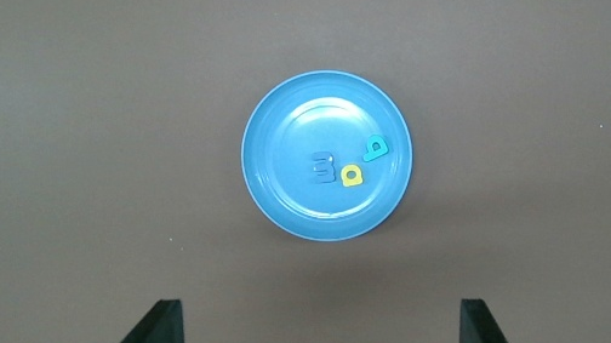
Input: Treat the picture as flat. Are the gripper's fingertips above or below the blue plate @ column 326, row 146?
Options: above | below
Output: below
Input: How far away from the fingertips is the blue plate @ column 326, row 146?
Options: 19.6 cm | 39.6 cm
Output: 39.6 cm
